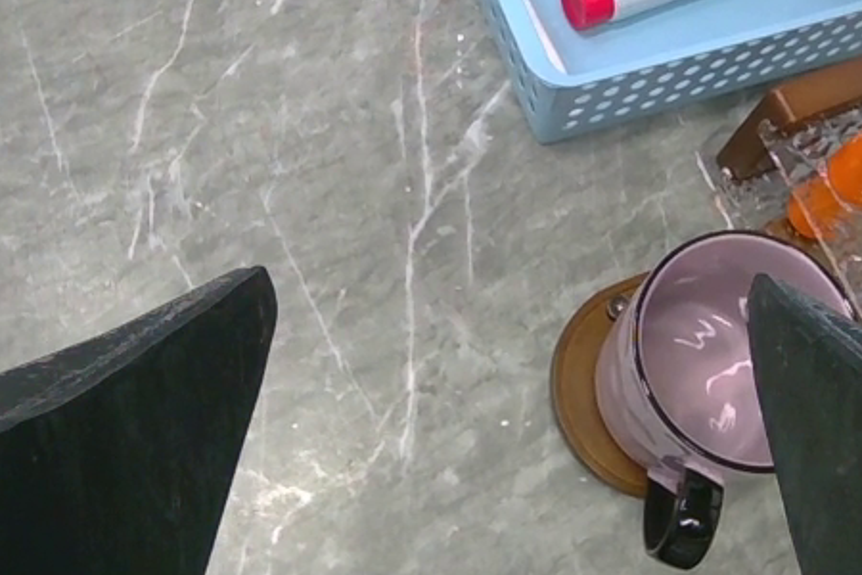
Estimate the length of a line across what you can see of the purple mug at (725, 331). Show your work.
True size ≈ 11.3 cm
Endpoints: (647, 487), (773, 239)
Size in the image = √((773 - 647)² + (487 - 239)²) = 278 px
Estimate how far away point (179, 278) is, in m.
0.39
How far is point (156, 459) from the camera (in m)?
0.10
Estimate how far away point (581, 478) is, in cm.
38.3
